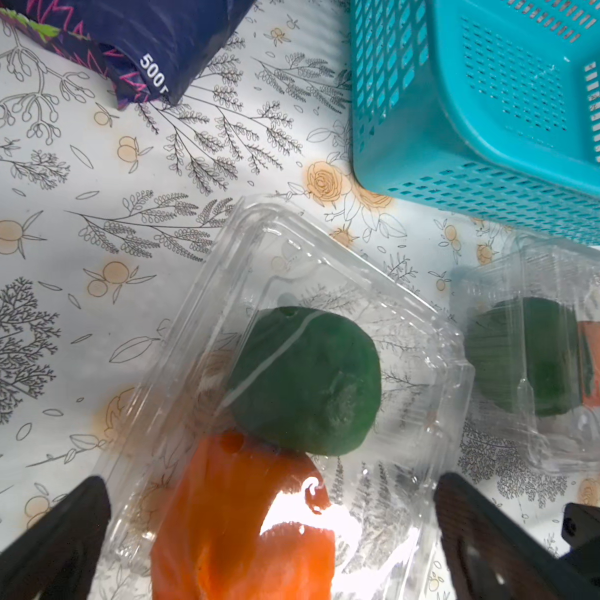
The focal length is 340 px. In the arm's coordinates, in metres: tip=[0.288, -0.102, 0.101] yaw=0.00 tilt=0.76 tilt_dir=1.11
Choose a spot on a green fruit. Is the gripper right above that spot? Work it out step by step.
Green fruit: at (550, 334)
Going straight down, the gripper lands at: (202, 435)
Error right in the picture ≈ 0.207 m
Error up in the picture ≈ 0.051 m
Picture right, in the arm's axes = (cos(yaw), sin(yaw)) = (cos(0.00), sin(0.00)) = (1.000, 0.000)
Picture up, in the arm's axes = (-sin(yaw), cos(yaw)) = (0.000, 1.000)
Move = error right * picture right + error up * picture up = 0.207 * (1.000, 0.000) + 0.051 * (0.000, 1.000) = (0.207, 0.051) m
Target = tip + move = (0.288, -0.102) + (0.207, 0.051) = (0.495, -0.051) m
Distance to move = sqrt(0.207^2 + 0.051^2) = 0.213 m
Lined up (within 0.02 m)? 0.213 >= 0.02, so no
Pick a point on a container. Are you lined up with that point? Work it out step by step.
Container: at (277, 263)
Going straight down, the gripper lands at: (202, 435)
Error right in the picture ≈ 0.042 m
Error up in the picture ≈ 0.090 m
Picture right, in the arm's axes = (cos(yaw), sin(yaw)) = (cos(0.00), sin(0.00)) = (1.000, 0.000)
Picture up, in the arm's axes = (-sin(yaw), cos(yaw)) = (0.000, 1.000)
Move = error right * picture right + error up * picture up = 0.042 * (1.000, 0.000) + 0.090 * (0.000, 1.000) = (0.042, 0.090) m
Target = tip + move = (0.288, -0.102) + (0.042, 0.090) = (0.330, -0.012) m
Distance to move = sqrt(0.042^2 + 0.090^2) = 0.099 m
Lined up (within 0.02 m)? 0.099 >= 0.02, so no
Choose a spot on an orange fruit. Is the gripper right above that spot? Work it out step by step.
Orange fruit: at (240, 546)
Going straight down, the gripper lands at: (202, 435)
Error right in the picture ≈ 0.000 m
Error up in the picture ≈ -0.023 m
Picture right, in the arm's axes = (cos(yaw), sin(yaw)) = (cos(0.00), sin(0.00)) = (1.000, 0.000)
Picture up, in the arm's axes = (-sin(yaw), cos(yaw)) = (0.000, 1.000)
Move = error right * picture right + error up * picture up = 0.000 * (1.000, 0.000) + (-0.023) * (0.000, 1.000) = (0.000, -0.023) m
Target = tip + move = (0.288, -0.102) + (0.000, -0.023) = (0.288, -0.125) m
Distance to move = sqrt(0.000^2 + (-0.023)^2) = 0.023 m
Lined up (within 0.02 m)? 0.023 >= 0.02, so no
